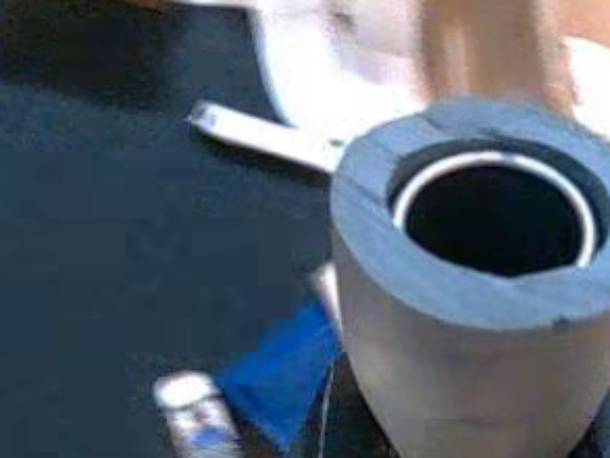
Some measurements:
The distance between the camera and the spot at pixel 473,128 comes out to 7.5 cm.
From the lens, the spot at pixel 269,431 is about 83.7 cm away.
The spot at pixel 583,219 sits 6.9 cm from the camera.
The spot at pixel 365,234 sits 6.7 cm from the camera.
Between the spot at pixel 504,3 and the spot at pixel 583,398, the more distant from the lens is the spot at pixel 504,3.
Between the spot at pixel 269,431 and the spot at pixel 365,234, the distance is 79.6 cm.
